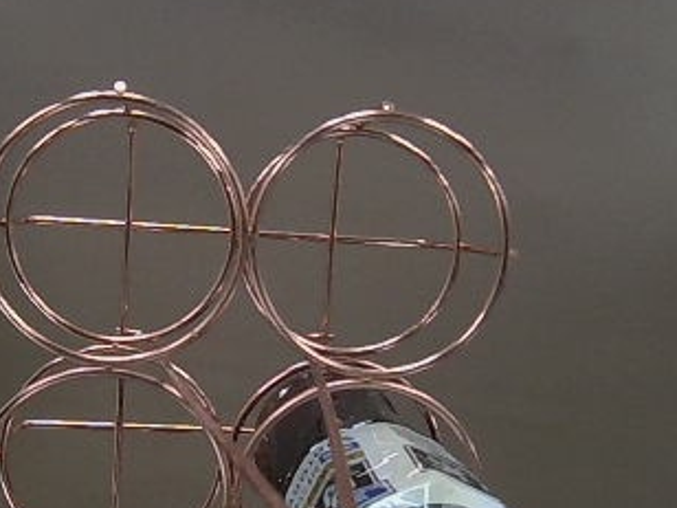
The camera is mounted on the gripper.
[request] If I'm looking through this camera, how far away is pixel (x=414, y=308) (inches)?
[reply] 21.5 inches
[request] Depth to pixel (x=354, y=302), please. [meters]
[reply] 0.538 meters
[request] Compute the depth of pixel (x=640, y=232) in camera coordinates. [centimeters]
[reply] 57.1 centimeters
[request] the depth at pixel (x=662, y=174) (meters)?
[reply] 0.574 meters
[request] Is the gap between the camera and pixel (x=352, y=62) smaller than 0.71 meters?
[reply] yes
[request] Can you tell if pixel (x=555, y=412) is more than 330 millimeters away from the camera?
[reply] yes
